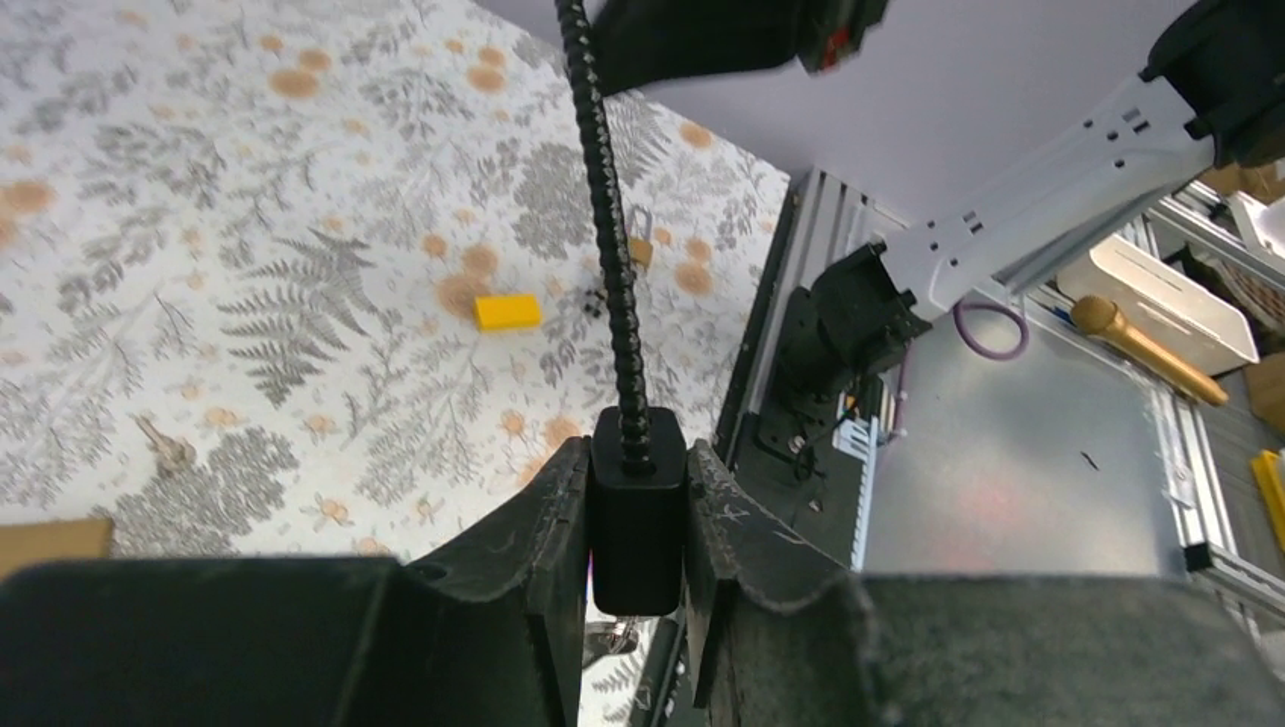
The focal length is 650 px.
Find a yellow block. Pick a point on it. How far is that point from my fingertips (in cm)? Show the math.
Where the fingertips would meet: at (635, 452), depth: about 14.9 cm
Yellow block: at (506, 311), depth: about 52.4 cm
Forward = object depth - fingertip depth = 52.4 - 14.9 = 37.5 cm
Right of the fingertips: about -10.9 cm
Down from the fingertips: about -6.6 cm
Straight-line distance = sqrt(forward^2 + right^2 + down^2) = sqrt(37.5^2 + (-10.9)^2 + (-6.6)^2) = 39.6 cm
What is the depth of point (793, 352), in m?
0.586
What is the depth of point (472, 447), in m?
0.470
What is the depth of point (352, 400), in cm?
45.6
